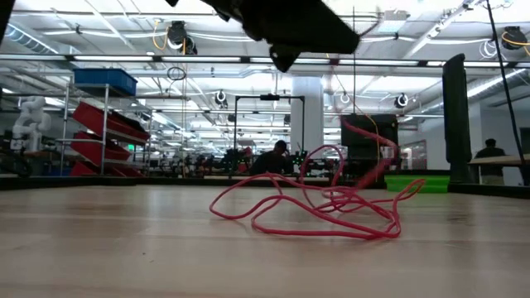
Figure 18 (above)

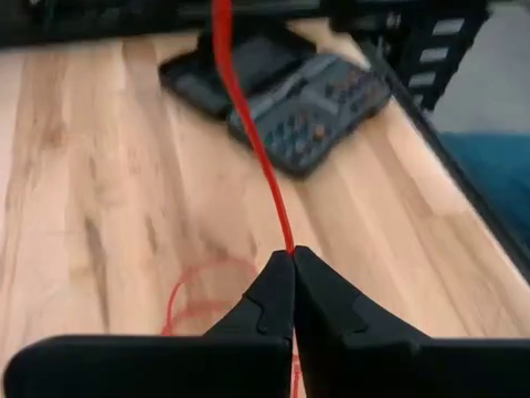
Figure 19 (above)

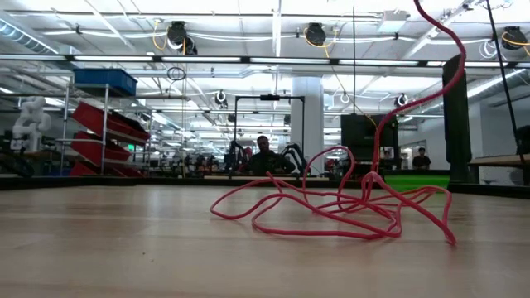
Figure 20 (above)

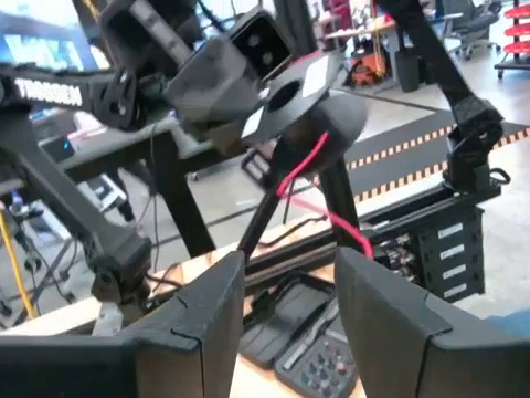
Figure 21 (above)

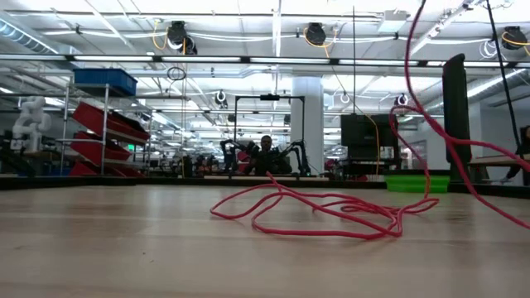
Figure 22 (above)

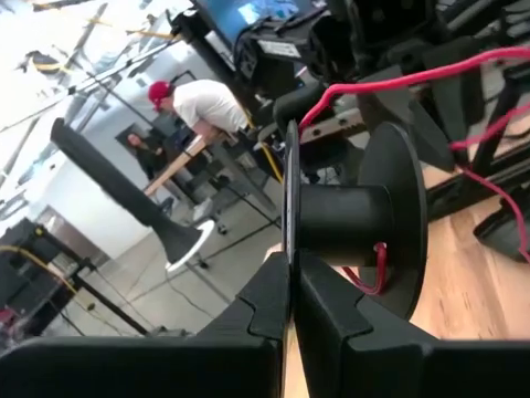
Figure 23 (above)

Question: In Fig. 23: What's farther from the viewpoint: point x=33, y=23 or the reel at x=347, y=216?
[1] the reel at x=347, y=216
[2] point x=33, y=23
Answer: 2

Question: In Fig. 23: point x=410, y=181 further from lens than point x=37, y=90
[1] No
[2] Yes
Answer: 1

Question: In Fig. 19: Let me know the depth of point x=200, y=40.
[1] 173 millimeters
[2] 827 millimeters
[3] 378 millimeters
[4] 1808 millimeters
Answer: 3

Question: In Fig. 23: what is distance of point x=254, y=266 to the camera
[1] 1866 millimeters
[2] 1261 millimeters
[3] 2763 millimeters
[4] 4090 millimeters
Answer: 3

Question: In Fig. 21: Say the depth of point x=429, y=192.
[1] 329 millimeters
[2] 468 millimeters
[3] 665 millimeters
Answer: 3

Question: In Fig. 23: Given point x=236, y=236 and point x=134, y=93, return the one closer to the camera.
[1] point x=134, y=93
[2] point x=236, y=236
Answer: 2

